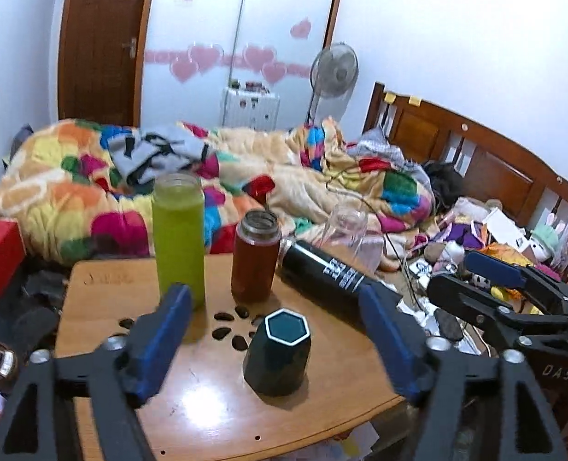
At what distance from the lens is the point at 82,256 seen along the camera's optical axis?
0.507 m

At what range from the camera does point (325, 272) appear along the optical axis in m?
0.409

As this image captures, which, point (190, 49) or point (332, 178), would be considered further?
point (190, 49)

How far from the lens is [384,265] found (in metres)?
0.825

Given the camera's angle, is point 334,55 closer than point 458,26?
No

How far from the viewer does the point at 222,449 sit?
0.712ft

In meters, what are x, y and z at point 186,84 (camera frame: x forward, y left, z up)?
(1.894, 0.755, 1.122)

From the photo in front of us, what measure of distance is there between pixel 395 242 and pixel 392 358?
0.872 metres

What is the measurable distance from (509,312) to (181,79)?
230.3 cm

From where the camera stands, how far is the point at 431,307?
0.671 meters

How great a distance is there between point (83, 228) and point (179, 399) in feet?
1.463

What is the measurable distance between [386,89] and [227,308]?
5.839ft

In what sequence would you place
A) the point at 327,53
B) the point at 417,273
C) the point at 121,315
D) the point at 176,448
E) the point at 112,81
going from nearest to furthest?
the point at 176,448 < the point at 121,315 < the point at 417,273 < the point at 327,53 < the point at 112,81

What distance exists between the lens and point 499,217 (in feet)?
2.939

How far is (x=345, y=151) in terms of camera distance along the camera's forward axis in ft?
3.443

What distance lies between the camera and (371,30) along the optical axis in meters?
1.616

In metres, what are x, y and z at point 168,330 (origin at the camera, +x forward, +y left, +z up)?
(0.083, 0.037, -0.033)
